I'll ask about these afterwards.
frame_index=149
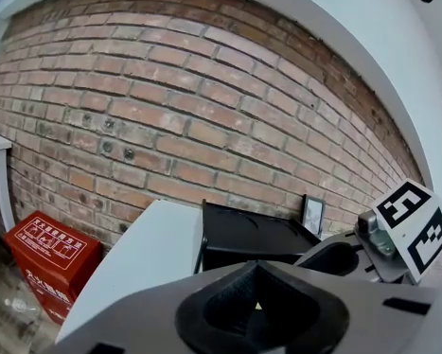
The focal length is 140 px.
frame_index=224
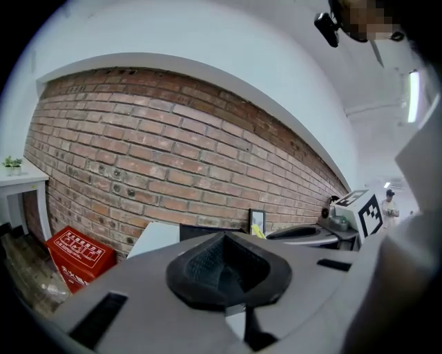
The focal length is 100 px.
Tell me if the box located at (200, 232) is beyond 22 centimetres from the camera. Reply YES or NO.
YES
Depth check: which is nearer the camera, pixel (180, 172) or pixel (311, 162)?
pixel (180, 172)
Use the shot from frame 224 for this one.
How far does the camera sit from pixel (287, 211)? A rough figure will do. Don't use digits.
sixty-four centimetres
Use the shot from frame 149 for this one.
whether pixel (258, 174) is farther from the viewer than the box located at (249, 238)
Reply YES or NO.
YES
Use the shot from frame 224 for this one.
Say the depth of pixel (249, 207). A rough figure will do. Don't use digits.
fifty-four centimetres
